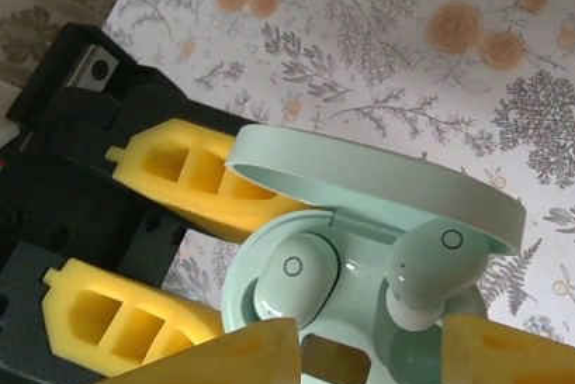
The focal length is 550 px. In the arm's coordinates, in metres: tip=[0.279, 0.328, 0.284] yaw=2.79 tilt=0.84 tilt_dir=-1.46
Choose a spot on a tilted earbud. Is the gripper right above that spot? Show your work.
Tilted earbud: pixel (433, 266)
Where the gripper would land: (413, 333)
Gap right in the image ≈ 0.007 m
Gap up in the image ≈ 0.012 m
Image right, in the arm's axes = (cos(yaw), sin(yaw)) = (cos(2.79), sin(2.79)) = (-0.939, 0.344)
Image up, in the arm's axes = (-sin(yaw), cos(yaw)) = (-0.344, -0.939)
Move = gap right × image right + gap up × image up = 0.007 × (-0.939, 0.344) + 0.012 × (-0.344, -0.939) = (-0.011, -0.009) m
Target = tip + move = (0.279, 0.328) + (-0.011, -0.009) = (0.268, 0.319) m
Length of the move = √((-0.011)² + (-0.009)²) = 0.014 m
Lined up (within 0.02 m)? 0.014 < 0.02, so yes
